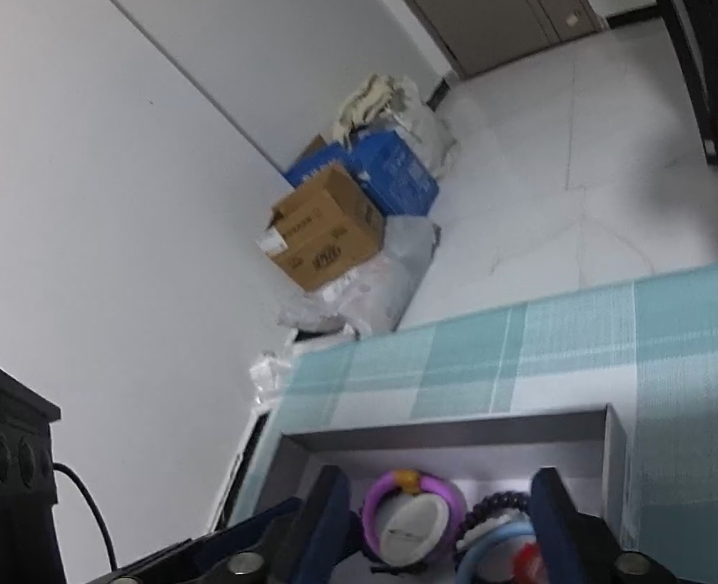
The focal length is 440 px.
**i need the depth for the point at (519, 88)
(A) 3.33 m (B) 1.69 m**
B

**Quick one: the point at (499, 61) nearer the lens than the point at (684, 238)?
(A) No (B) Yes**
A

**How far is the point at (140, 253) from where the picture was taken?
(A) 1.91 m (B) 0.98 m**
B

